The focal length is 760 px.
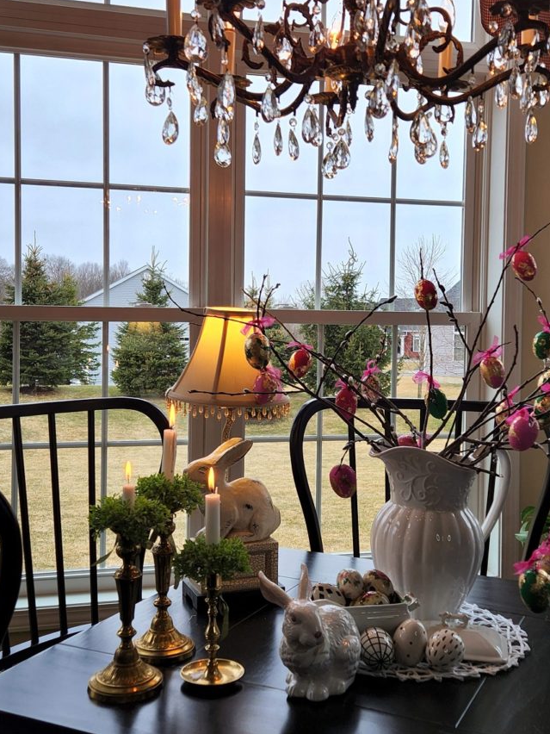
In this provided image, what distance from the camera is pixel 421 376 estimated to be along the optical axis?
1.27 metres

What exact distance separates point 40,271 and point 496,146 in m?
1.62

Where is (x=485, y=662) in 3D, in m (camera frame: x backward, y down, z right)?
(-1.19, 0.46, 0.33)

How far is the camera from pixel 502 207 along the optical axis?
2.60 m

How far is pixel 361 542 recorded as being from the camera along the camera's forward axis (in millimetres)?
2723

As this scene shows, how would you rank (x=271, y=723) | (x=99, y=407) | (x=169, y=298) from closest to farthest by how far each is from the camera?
(x=271, y=723) < (x=99, y=407) < (x=169, y=298)

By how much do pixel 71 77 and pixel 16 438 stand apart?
123cm

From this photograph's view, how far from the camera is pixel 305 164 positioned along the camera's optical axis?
8.44 feet

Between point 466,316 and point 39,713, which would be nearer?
point 39,713

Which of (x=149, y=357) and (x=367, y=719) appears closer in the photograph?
(x=367, y=719)

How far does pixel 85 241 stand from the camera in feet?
7.91

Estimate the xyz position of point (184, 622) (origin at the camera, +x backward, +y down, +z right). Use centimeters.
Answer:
(-134, 45, -16)

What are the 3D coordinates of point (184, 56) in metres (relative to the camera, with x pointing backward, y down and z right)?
(-1.31, -0.54, -0.16)

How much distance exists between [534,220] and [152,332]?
1.37 metres

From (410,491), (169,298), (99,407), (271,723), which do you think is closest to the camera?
(271,723)

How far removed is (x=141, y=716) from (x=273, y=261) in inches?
68.3

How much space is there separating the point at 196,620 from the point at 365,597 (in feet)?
1.04

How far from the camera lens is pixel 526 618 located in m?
1.40

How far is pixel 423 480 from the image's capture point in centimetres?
122

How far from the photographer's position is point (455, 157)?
2.72 meters

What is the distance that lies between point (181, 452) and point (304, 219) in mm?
888

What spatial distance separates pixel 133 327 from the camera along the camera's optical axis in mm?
2452

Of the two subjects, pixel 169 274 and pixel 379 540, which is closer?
pixel 379 540
